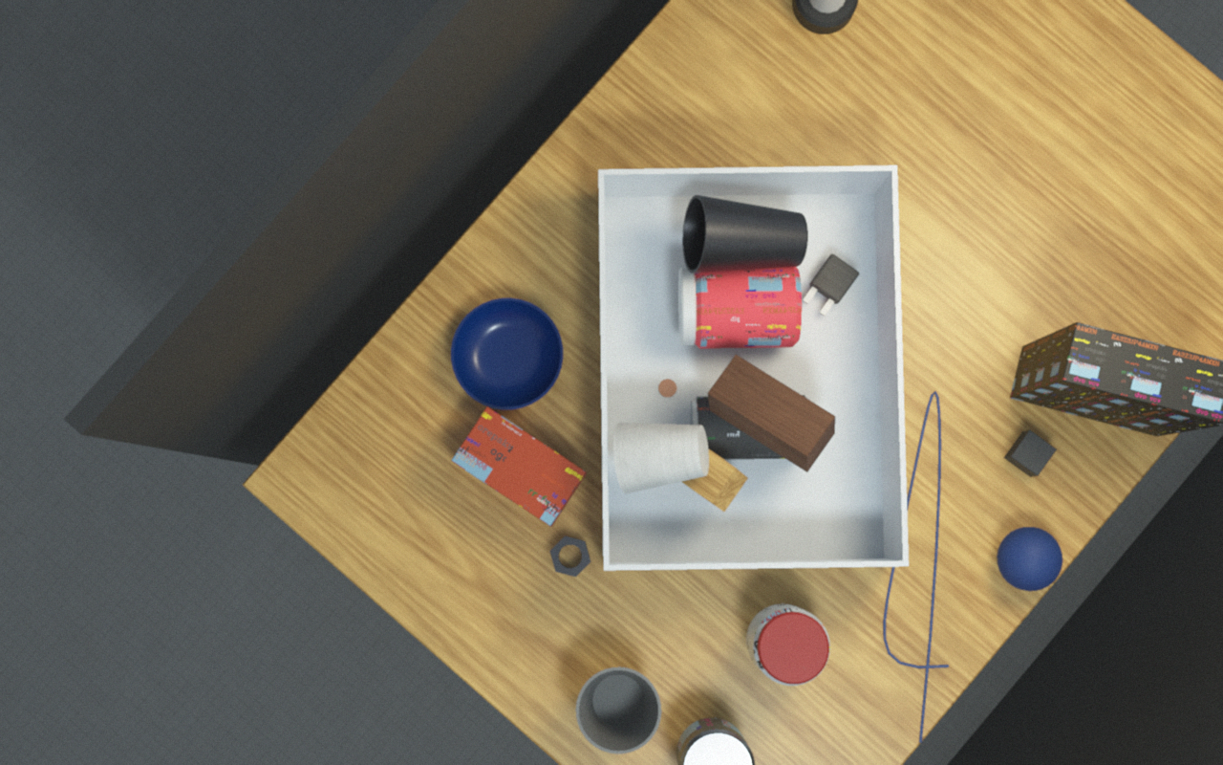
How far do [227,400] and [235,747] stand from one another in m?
1.047

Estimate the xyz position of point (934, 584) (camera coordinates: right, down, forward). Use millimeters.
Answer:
(340, 213, 1768)

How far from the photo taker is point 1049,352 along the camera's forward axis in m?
1.658

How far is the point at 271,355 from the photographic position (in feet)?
5.777

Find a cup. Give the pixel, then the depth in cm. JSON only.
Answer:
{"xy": [740, 236], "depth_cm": 166.7}

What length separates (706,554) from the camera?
5.811 ft

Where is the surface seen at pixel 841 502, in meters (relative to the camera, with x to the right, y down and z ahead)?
(0.243, 0.127, 1.775)

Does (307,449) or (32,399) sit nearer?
(307,449)

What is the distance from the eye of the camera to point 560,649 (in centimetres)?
176.6

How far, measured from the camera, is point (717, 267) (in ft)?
5.515

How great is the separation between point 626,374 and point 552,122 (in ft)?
1.504

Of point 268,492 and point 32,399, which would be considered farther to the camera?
point 32,399

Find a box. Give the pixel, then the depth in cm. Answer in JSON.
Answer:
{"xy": [519, 467], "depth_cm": 171.4}

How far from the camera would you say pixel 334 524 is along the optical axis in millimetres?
1777

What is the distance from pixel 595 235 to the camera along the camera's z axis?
180.4 cm

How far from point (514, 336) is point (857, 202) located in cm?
39.5

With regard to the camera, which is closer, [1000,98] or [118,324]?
[1000,98]

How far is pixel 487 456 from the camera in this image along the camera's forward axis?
1715 mm

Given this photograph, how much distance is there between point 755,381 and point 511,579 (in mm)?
341
